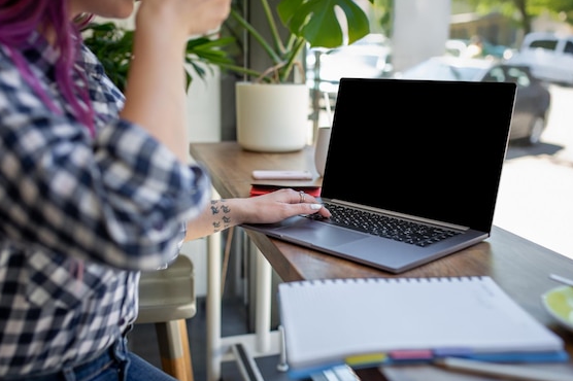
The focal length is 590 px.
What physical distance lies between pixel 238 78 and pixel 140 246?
1.91 m

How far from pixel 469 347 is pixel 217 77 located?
199cm

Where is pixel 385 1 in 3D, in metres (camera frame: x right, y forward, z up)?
(0.28, 1.70, 0.54)

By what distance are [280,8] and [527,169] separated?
743 mm

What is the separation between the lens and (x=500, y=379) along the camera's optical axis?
0.52 metres

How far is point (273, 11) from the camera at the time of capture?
2.23 meters

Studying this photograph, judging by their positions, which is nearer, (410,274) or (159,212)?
(159,212)

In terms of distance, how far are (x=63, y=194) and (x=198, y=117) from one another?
1899mm

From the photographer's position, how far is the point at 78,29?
809mm

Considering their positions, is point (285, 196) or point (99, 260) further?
point (285, 196)

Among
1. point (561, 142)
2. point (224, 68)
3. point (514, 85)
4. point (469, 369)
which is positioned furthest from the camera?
point (224, 68)

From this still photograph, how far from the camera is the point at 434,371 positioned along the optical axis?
533mm

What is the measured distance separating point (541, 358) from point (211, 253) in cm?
135

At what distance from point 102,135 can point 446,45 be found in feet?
3.86

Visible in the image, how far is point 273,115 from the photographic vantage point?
66.0 inches

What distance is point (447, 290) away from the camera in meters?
0.68

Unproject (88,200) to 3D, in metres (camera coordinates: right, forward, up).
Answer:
(-0.18, 0.53, -0.01)

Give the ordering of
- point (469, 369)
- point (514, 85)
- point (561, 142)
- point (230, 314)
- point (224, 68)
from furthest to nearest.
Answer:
point (230, 314) > point (224, 68) > point (561, 142) > point (514, 85) > point (469, 369)

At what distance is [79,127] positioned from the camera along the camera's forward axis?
582 millimetres

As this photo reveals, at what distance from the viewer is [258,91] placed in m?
1.67

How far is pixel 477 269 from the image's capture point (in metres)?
0.80

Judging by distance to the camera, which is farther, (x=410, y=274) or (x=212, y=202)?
(x=212, y=202)

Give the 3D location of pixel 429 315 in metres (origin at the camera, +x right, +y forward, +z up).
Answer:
(0.15, 0.61, -0.13)
